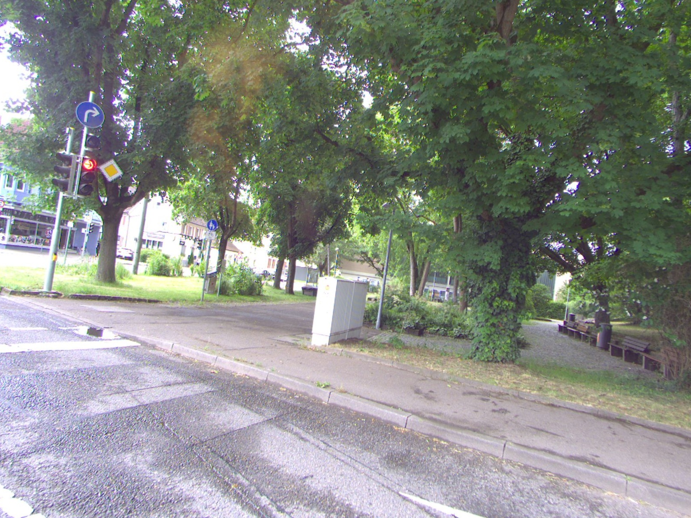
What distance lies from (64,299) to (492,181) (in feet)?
34.3

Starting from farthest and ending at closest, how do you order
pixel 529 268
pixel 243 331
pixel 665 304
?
pixel 243 331
pixel 529 268
pixel 665 304

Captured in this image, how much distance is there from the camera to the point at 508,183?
6.02 meters

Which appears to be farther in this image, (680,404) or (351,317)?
(351,317)

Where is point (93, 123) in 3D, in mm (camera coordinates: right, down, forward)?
(-6159, -3181, 10673)

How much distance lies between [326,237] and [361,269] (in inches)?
1820

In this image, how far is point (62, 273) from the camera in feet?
62.5

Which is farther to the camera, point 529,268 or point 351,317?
point 351,317

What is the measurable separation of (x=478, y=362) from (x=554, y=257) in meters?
21.5

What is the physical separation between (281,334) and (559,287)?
6272 centimetres

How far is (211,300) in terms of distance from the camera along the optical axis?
16.4 meters

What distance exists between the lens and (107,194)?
15730mm

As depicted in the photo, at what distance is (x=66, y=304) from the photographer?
9.98 meters

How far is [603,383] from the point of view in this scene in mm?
8135

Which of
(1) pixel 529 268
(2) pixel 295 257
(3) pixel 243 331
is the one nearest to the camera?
(1) pixel 529 268

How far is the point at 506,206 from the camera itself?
6.38 metres

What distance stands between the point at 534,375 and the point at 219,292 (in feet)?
48.6

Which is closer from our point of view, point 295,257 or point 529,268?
point 529,268

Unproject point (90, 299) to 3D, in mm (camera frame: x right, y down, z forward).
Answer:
(-6722, 1047, 11430)

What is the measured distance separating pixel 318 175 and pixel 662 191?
9.47m

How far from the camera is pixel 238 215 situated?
110 ft

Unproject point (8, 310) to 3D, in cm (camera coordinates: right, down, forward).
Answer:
(-648, 96, 836)

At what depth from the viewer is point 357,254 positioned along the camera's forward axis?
64.5 metres
